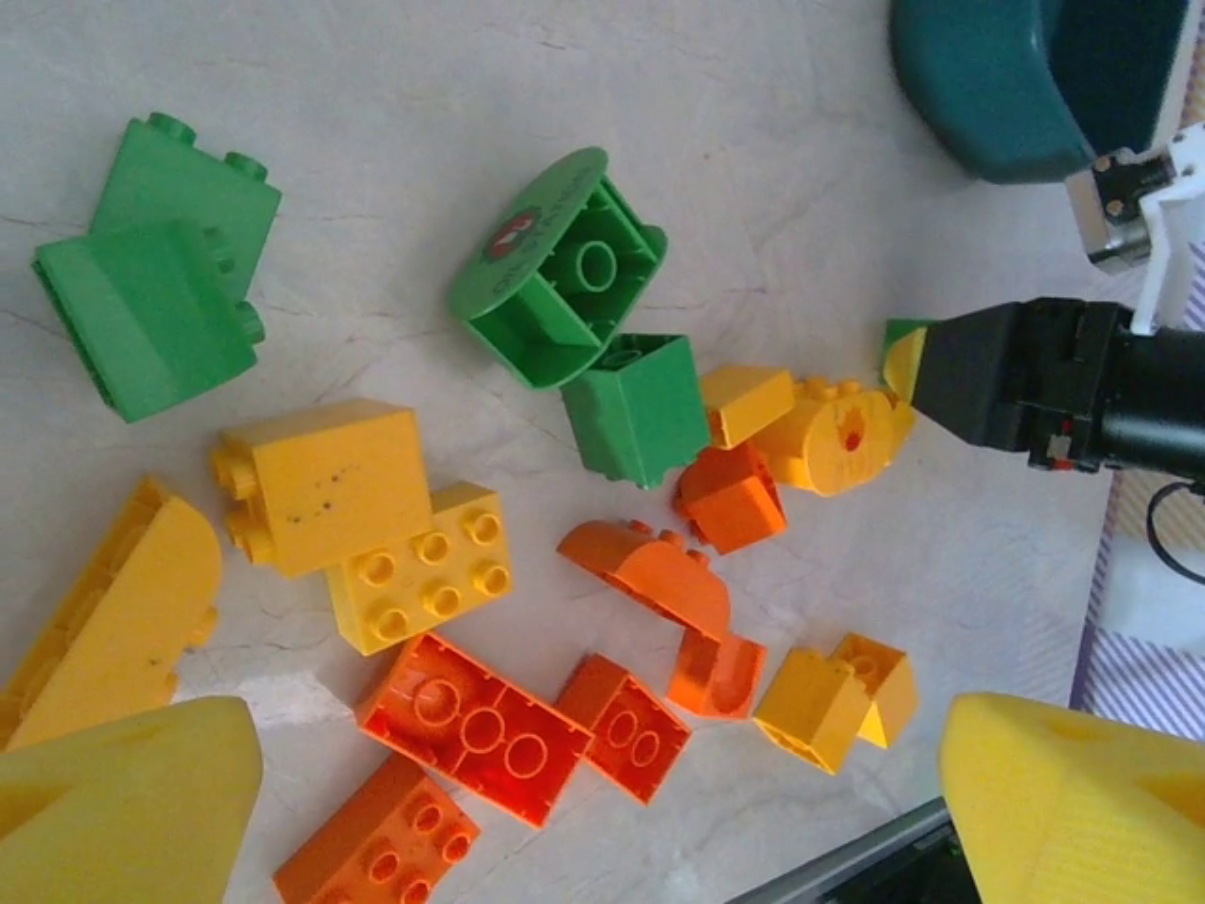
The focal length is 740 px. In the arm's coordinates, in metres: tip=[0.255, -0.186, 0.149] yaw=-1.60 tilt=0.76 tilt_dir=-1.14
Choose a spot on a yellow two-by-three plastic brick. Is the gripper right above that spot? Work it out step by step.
Yellow two-by-three plastic brick: pixel (403, 588)
Spot straight below the gripper: (309, 563)
Gap right in the image ≈ 0.027 m
Gap up in the image ≈ -0.015 m
Image right, in the arm's axes = (cos(yaw), sin(yaw)) = (cos(-1.60), sin(-1.60)) = (-0.029, -1.000)
Image up, in the arm's axes = (-sin(yaw), cos(yaw)) = (1.000, -0.029)
Move = gap right * image right + gap up * image up = 0.027 * (-0.029, -1.000) + (-0.015) * (1.000, -0.029) = (-0.016, -0.027) m
Goal = tip + move = (0.255, -0.186) + (-0.016, -0.027) = (0.239, -0.213) m
Length of the move = sqrt((-0.016)^2 + (-0.027)^2) = 0.031 m
Lined up (within 0.02 m)? 0.031 >= 0.02, so no
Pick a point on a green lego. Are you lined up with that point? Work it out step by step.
Green lego: pixel (562, 268)
Spot straight below the gripper: (309, 563)
Gap right in the image ≈ 0.067 m
Gap up in the image ≈ 0.069 m
Image right, in the arm's axes = (cos(yaw), sin(yaw)) = (cos(-1.60), sin(-1.60)) = (-0.029, -1.000)
Image up, in the arm's axes = (-sin(yaw), cos(yaw)) = (1.000, -0.029)
Move = gap right * image right + gap up * image up = 0.067 * (-0.029, -1.000) + 0.069 * (1.000, -0.029) = (0.067, -0.069) m
Goal = tip + move = (0.255, -0.186) + (0.067, -0.069) = (0.322, -0.255) m
Length of the move = sqrt(0.067^2 + (-0.069)^2) = 0.096 m
Lined up (within 0.02 m)? 0.096 >= 0.02, so no
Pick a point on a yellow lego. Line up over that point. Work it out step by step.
Yellow lego: pixel (98, 667)
Spot straight below the gripper: (309, 563)
Gap right in the image ≈ -0.043 m
Gap up in the image ≈ -0.013 m
Image right, in the arm's axes = (cos(yaw), sin(yaw)) = (cos(-1.60), sin(-1.60)) = (-0.029, -1.000)
Image up, in the arm's axes = (-sin(yaw), cos(yaw)) = (1.000, -0.029)
Move = gap right * image right + gap up * image up = -0.043 * (-0.029, -1.000) + (-0.013) * (1.000, -0.029) = (-0.012, 0.043) m
Goal = tip + move = (0.255, -0.186) + (-0.012, 0.043) = (0.243, -0.143) m
Length of the move = sqrt((-0.012)^2 + 0.043^2) = 0.045 m
Lined up to begin with (within 0.02 m)? 0.045 >= 0.02, so no
